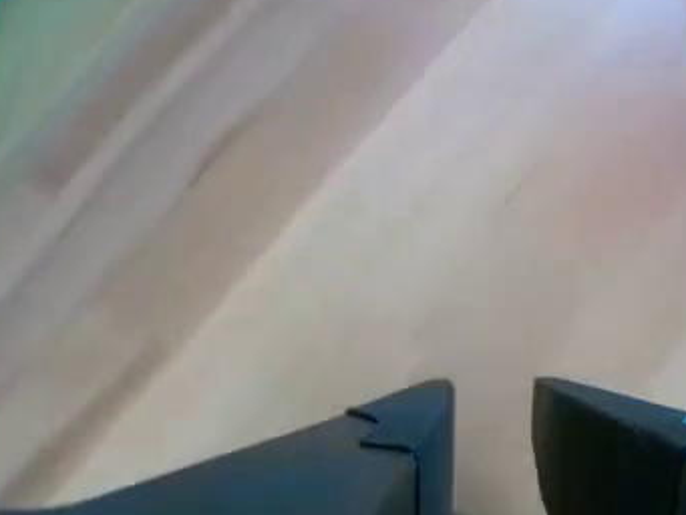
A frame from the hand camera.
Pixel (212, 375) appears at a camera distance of thirty-two centimetres.
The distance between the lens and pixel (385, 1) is thirty-five centimetres.
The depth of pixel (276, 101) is thirty-four centimetres.
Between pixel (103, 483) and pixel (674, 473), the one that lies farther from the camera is pixel (103, 483).
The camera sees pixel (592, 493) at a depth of eight centimetres.
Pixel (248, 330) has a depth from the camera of thirty-three centimetres.
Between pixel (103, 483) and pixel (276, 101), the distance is twenty centimetres.
